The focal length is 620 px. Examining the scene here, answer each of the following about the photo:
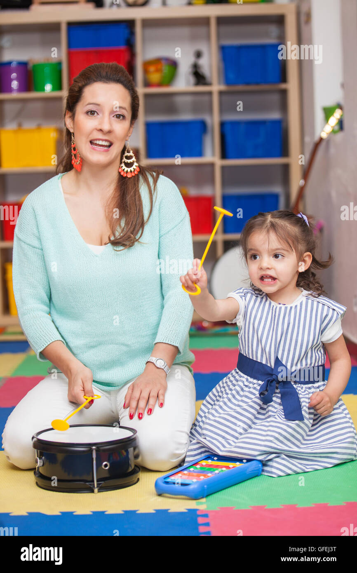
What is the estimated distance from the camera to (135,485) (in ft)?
4.22

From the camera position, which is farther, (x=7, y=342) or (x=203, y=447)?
(x=7, y=342)

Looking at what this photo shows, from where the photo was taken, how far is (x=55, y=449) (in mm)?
1215

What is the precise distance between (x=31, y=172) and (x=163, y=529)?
3.20 meters

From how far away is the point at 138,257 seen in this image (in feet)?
4.94

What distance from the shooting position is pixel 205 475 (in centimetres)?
125

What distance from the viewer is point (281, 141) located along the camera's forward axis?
3645 millimetres

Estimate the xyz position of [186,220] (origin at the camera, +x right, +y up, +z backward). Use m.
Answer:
(0.02, 0.17, -1.58)

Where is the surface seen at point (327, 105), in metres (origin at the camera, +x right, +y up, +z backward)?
(0.77, 0.94, -3.22)

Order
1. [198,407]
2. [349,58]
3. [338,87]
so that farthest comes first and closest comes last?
[338,87] > [349,58] > [198,407]

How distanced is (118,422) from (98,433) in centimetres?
25

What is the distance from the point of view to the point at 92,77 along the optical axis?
1.48m

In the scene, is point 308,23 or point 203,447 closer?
point 203,447

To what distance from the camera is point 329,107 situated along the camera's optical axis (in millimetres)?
2924

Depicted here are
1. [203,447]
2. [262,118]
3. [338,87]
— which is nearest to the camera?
[203,447]

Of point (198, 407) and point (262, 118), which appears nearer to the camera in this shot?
point (198, 407)

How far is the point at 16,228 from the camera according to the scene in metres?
1.56

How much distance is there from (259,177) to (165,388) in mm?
2759

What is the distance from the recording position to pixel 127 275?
4.90 feet

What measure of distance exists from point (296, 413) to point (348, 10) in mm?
1973

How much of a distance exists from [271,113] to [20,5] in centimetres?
163

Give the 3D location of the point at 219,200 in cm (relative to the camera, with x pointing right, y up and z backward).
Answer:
(24, 51, -367)

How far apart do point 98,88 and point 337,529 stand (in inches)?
42.5
